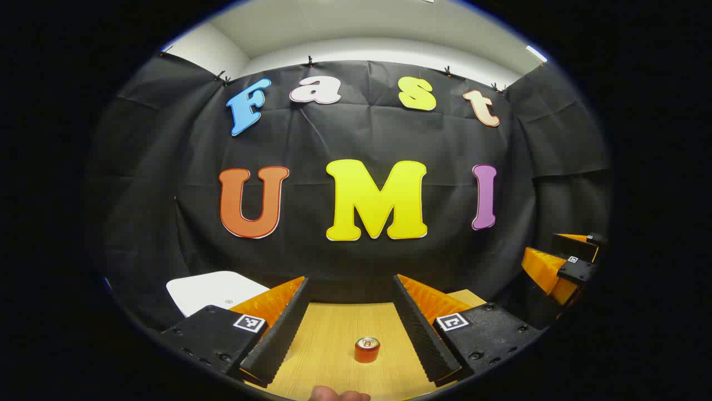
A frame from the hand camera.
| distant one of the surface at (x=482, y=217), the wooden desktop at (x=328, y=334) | The surface at (x=482, y=217) |
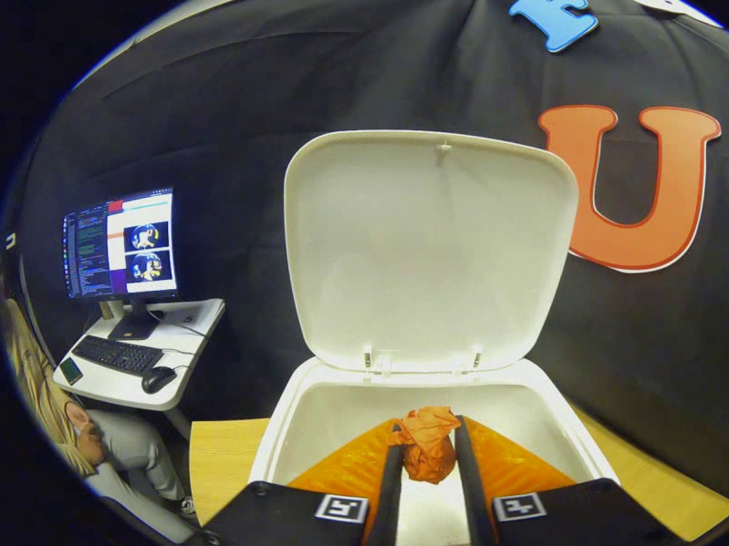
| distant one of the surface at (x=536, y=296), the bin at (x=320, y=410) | The bin at (x=320, y=410) |
